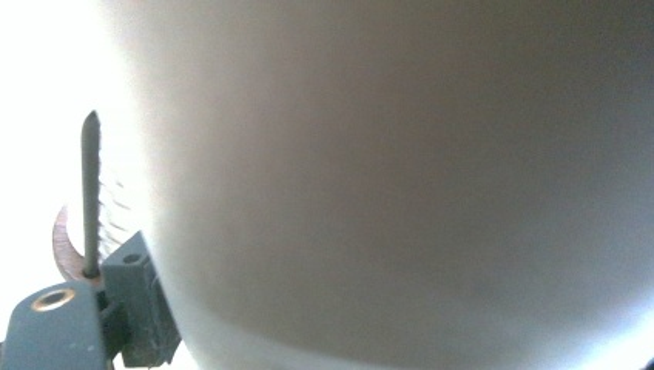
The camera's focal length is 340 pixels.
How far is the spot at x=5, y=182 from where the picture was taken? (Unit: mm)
Roughly 207 millimetres from the viewpoint.
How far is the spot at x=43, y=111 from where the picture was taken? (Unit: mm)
Roughly 257 millimetres from the viewpoint.
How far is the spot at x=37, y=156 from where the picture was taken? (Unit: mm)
Roughly 228 millimetres from the viewpoint.
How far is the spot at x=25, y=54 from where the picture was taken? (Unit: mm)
Roughly 291 millimetres from the viewpoint.
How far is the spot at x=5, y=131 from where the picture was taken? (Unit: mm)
Roughly 231 millimetres from the viewpoint.
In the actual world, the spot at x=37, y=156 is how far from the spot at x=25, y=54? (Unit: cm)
Around 13.1 centimetres, point to point.
